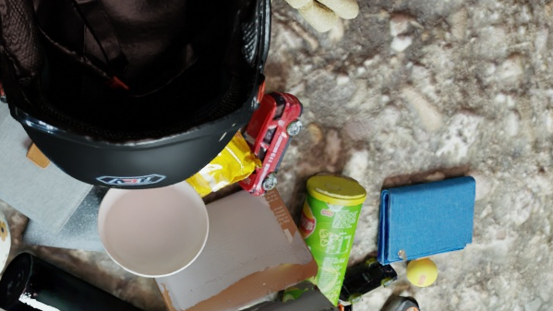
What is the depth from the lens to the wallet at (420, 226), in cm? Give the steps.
Edges: (379, 220), (473, 220)
Real span parallel to the image plane: about 12.2 cm
Span in the image = 473 - 379 = 94 px
Focal length: about 850 px
Depth = focal length * real span / span in the image = 850 * 12.2 / 94 = 110.3 cm
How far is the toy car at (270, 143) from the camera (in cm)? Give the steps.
Edges: (290, 93), (245, 190)
Real span parallel to the image plane: about 12.0 cm
Span in the image = sqrt((290 - 245)^2 + (190 - 93)^2) = 107 px
Depth = focal length * real span / span in the image = 850 * 12.0 / 107 = 95.3 cm
